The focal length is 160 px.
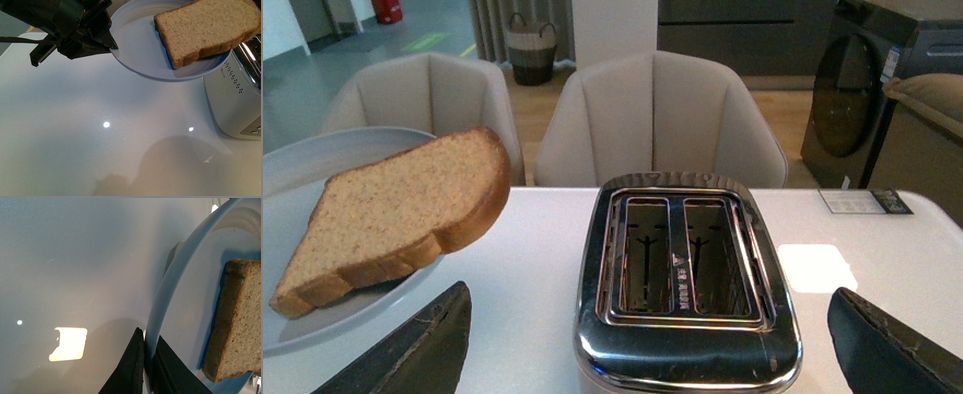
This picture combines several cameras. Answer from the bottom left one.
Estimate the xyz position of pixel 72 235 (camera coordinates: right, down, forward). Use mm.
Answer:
(-105, -112, 293)

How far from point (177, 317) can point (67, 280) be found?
0.233m

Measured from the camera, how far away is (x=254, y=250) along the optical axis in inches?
5.78

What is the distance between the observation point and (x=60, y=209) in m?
0.279

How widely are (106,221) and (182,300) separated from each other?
0.281 metres

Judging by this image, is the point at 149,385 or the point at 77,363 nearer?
the point at 149,385

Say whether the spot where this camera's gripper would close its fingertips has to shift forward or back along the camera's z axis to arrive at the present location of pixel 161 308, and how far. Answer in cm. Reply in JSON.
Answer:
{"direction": "back", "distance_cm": 2.1}

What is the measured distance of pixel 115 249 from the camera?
34.5cm

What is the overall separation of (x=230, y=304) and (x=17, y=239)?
0.292 meters

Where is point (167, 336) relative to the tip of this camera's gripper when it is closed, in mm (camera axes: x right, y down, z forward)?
(17, 6, 15)

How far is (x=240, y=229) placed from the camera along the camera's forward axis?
12.9cm

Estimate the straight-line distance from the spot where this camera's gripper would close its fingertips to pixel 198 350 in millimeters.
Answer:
77

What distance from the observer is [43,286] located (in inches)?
10.68

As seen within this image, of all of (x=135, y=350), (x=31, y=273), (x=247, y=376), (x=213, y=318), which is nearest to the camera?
(x=135, y=350)

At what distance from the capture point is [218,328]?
14.4cm

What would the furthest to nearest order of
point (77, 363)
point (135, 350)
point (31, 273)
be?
point (77, 363), point (31, 273), point (135, 350)

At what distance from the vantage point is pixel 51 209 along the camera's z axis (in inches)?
10.65

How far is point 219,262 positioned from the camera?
0.422ft

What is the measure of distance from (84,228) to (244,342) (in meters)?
0.303

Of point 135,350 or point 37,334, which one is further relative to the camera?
point 37,334

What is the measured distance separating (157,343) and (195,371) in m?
0.099

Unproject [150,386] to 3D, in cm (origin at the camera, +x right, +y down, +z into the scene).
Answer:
(1.1, 4.6, 8.4)

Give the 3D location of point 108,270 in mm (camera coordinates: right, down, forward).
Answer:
(-45, -59, 339)

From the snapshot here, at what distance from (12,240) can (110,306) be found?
20.1 centimetres

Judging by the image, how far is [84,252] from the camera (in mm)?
308

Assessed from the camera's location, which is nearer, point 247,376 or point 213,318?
point 213,318

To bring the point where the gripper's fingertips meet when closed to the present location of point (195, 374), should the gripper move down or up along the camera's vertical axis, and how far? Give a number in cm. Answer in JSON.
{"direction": "down", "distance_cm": 5.2}
